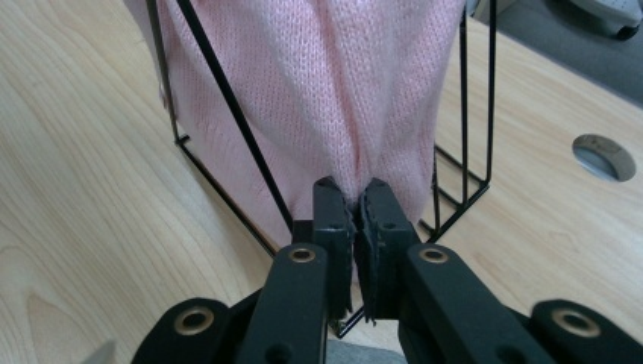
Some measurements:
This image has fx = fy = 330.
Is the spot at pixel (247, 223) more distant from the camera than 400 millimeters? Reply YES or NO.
NO

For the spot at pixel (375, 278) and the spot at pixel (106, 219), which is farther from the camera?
The spot at pixel (106, 219)

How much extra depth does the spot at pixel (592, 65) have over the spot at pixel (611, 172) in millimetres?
971 millimeters

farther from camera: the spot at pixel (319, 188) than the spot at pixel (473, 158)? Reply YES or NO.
NO

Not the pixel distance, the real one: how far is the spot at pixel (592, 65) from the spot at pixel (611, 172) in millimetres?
1324 millimeters

